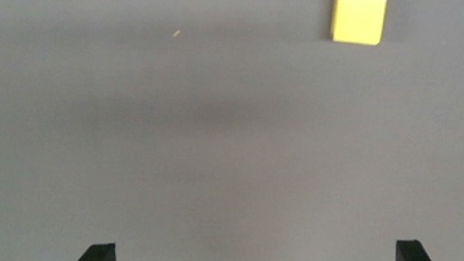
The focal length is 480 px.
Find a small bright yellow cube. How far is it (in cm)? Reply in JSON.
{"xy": [360, 14], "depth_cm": 50.6}
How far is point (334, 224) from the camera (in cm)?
61.5
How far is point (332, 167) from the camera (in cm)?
59.5
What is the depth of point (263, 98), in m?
0.576
